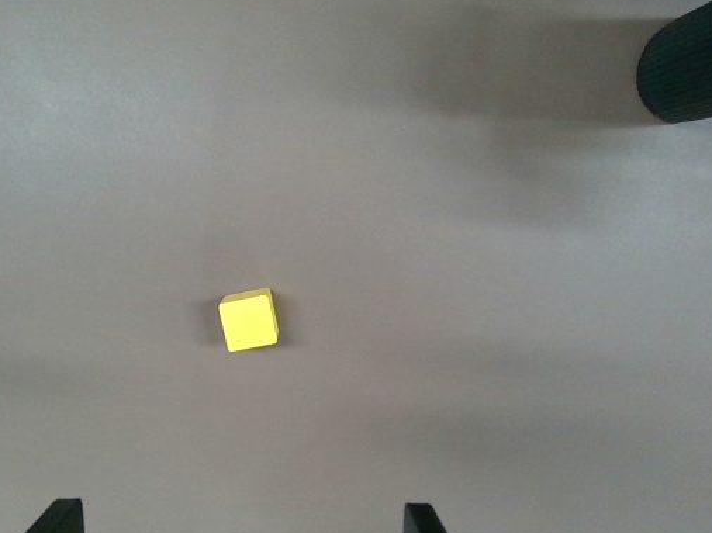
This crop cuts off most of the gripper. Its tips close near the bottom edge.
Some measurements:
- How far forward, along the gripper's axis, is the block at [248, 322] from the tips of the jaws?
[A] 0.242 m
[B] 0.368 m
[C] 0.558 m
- B
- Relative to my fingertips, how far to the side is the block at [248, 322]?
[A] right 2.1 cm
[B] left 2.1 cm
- B
